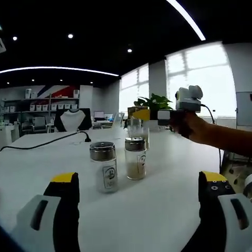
- depth of the surface at (162, 149)
Reply in plain English.
- Its depth is about 44.7 centimeters.
- How much more distant from the viewpoint is the surface at (166, 94) than the surface at (91, 197)? Reply in plain English.
- by 246.0 centimeters
- Please give distance of the surface at (166, 94) from the surface at (102, 149). Reply in plain English.
- Somewhere around 280.0 centimeters.
- Tell me the distance from the camera to the surface at (207, 65). Reply in plain English.
- Approximately 166.3 centimeters.
